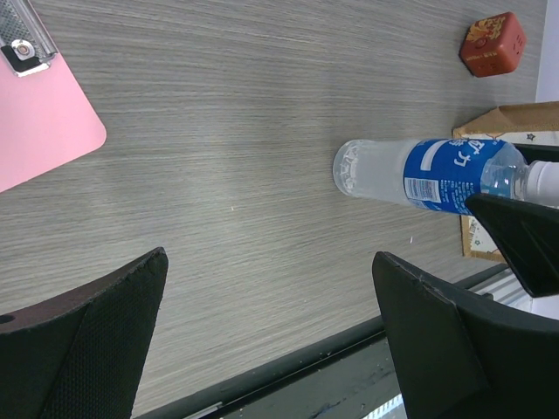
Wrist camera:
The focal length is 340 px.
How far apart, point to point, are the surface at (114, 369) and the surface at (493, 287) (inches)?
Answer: roughly 28.6 in
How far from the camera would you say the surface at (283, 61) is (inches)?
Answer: Looks like 12.9 in.
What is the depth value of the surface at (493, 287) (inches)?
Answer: Looks like 25.7 in.
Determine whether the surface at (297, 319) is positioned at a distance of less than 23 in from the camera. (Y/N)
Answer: Y
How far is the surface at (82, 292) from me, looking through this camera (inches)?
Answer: Roughly 3.7 in from the viewpoint.
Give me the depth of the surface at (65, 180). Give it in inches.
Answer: I'd say 9.5 in.
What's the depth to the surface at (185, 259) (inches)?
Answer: It's about 11.9 in away.
